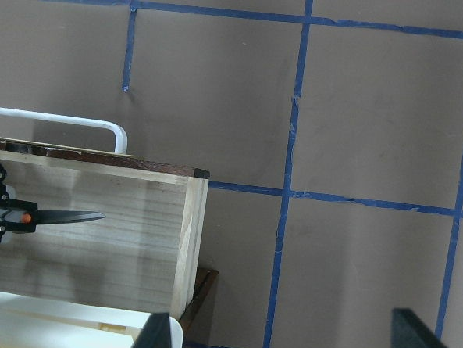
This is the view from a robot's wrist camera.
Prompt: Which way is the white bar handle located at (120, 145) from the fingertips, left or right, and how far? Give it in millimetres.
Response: I need to move sideways to line up with the white bar handle located at (120, 145), and the move is 145 mm left.

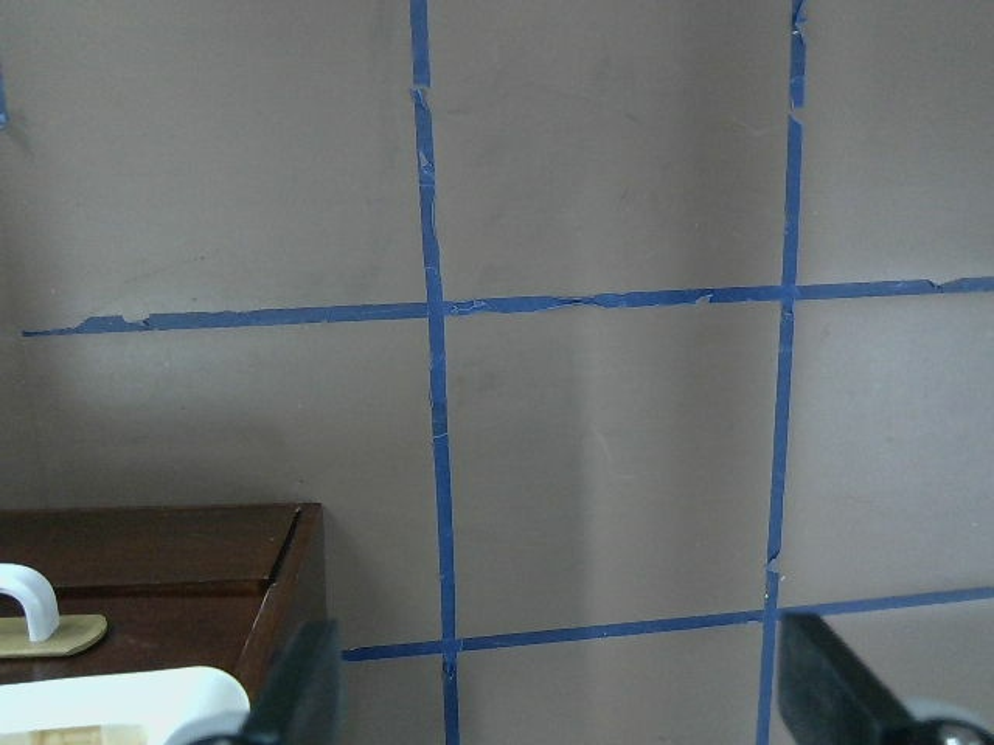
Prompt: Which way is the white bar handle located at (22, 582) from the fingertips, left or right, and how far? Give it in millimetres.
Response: I need to move sideways to line up with the white bar handle located at (22, 582), and the move is 219 mm left.

